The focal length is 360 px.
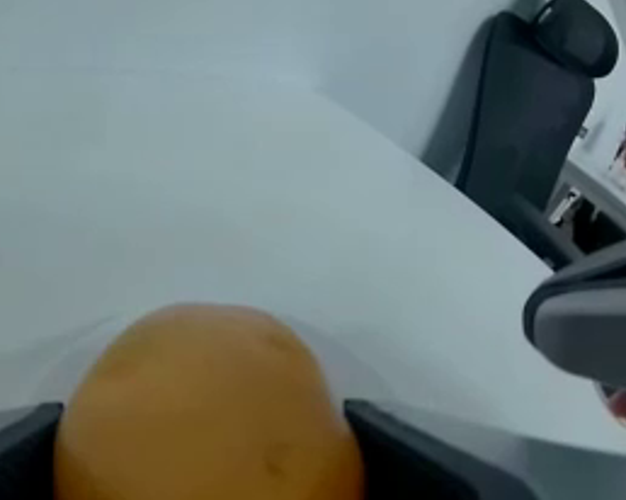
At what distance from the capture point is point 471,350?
0.23m

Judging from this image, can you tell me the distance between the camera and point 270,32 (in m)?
0.44

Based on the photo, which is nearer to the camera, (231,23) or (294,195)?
(294,195)

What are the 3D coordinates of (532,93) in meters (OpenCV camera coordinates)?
(0.562, -0.372, 0.849)

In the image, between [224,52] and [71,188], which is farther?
[224,52]

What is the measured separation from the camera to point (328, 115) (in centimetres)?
45.6

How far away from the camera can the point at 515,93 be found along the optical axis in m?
0.82

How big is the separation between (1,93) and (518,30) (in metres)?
0.94

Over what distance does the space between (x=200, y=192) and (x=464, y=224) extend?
0.843ft

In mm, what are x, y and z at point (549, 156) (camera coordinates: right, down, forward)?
(704, -258, 1025)

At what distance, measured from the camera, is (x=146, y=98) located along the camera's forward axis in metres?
0.31

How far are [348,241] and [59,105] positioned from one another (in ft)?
0.87

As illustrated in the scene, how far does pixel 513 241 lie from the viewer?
0.38 meters

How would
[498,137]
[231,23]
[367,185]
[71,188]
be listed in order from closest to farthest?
[71,188]
[367,185]
[231,23]
[498,137]

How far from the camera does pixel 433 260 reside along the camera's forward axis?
291mm

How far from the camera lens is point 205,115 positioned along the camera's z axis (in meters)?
0.33

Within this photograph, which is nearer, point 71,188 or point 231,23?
point 71,188

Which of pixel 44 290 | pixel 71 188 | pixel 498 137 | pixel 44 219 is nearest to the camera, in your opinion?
pixel 44 290

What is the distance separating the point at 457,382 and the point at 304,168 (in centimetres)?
20.5

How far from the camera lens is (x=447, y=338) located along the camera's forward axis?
23.1cm

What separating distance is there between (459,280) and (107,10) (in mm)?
421

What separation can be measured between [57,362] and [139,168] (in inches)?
6.04

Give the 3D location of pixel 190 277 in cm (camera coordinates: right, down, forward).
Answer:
(-6.3, 1.5, 18.1)
